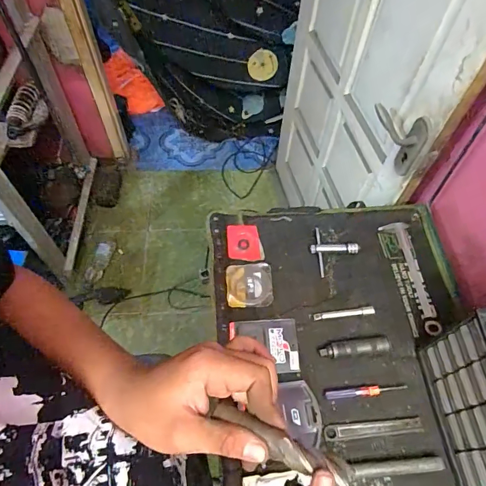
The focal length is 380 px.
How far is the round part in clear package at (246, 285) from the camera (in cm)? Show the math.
Edges: (226, 284), (272, 284)
True size parallel to the image plane ≈ 9.7 cm
Apparent size = 272 − 226 = 46 px
Distance from the camera = focal length × true size / apparent size = 380 × 9.7 / 46 = 80.1 cm
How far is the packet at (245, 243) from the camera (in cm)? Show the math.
Edges: (226, 247), (263, 247)
True size parallel to the image plane ≈ 8.0 cm
Apparent size = 263 − 226 = 37 px
Distance from the camera = focal length × true size / apparent size = 380 × 8.0 / 37 = 82.2 cm
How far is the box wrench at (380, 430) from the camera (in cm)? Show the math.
Edges: (324, 434), (422, 424)
True size parallel to the image plane ≈ 17.2 cm
Apparent size = √((422 − 324)² + (434 − 424)²) = 99 px
Distance from the camera = focal length × true size / apparent size = 380 × 17.2 / 99 = 66.0 cm
